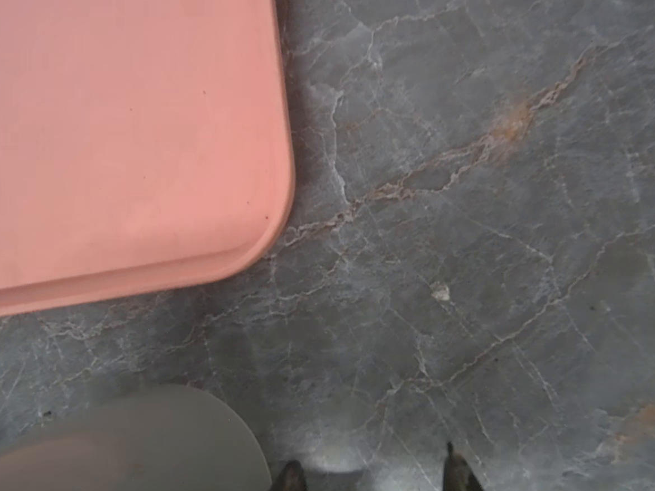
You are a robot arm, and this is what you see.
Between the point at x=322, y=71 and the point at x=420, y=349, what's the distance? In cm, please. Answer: 10.1 cm
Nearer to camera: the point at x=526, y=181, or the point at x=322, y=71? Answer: The point at x=526, y=181
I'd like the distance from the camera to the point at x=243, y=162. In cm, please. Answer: 14.6 cm
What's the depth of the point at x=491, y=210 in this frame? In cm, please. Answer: 12.4 cm
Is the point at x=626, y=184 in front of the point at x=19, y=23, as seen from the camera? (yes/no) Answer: Yes
